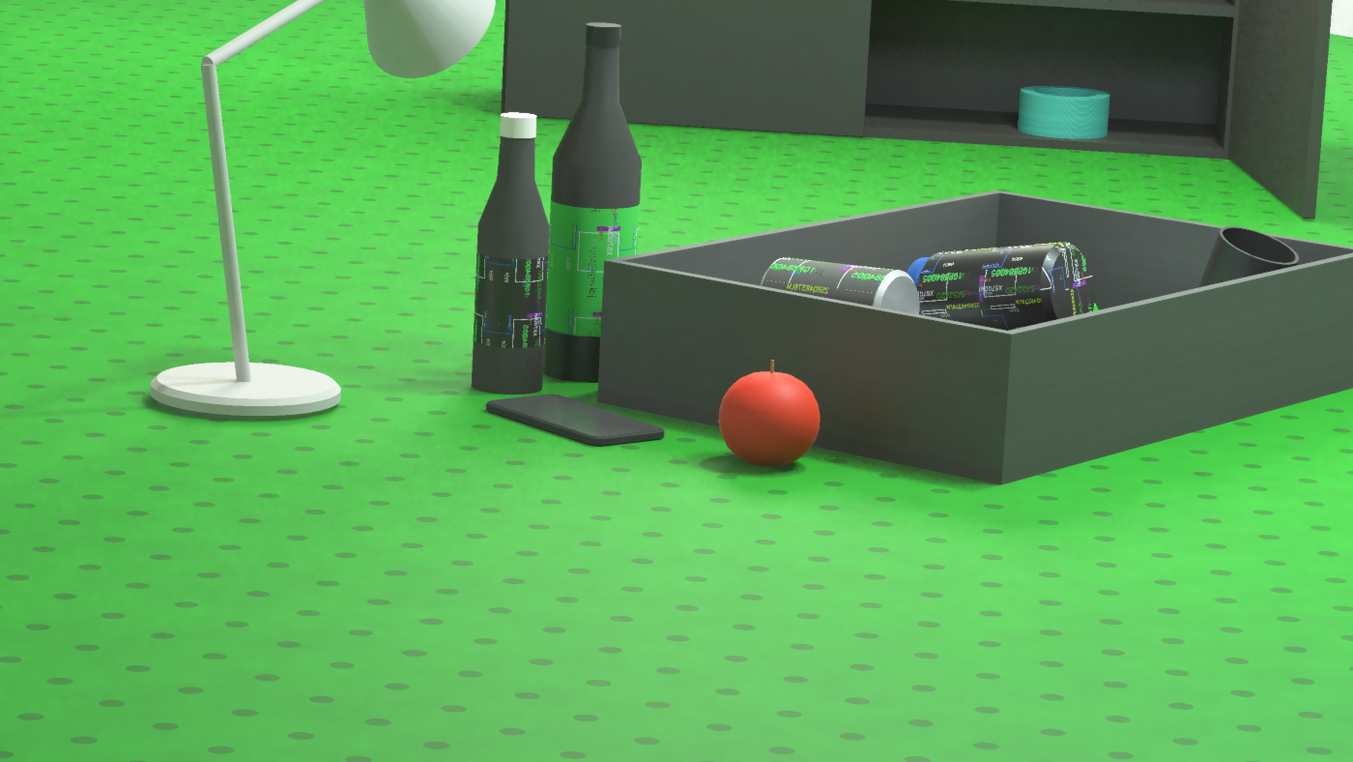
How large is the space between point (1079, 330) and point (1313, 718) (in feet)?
2.401

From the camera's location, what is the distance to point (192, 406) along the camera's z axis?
3556 millimetres

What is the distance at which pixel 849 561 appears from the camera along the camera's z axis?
3192 millimetres

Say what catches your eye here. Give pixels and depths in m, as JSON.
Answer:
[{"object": "jar", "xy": [1005, 285], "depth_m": 3.639}, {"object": "phone", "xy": [575, 420], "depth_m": 3.580}]

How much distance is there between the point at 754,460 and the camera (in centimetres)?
346.8

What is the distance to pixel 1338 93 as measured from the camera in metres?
5.894

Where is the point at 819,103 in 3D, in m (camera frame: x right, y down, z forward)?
(0.169, -0.328, 5.256)

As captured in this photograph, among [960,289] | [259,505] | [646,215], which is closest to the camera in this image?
[259,505]

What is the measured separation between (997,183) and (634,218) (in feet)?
4.193

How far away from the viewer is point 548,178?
15.905ft

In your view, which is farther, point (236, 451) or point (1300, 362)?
point (1300, 362)

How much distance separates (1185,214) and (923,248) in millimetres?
854

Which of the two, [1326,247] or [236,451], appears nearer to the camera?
[236,451]

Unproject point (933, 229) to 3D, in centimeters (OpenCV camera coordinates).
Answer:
(23.4, -13.8, 404.9)

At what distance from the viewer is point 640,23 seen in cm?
525.4

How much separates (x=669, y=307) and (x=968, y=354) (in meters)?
0.293

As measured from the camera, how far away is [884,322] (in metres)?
3.509

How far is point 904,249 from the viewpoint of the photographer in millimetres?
4016
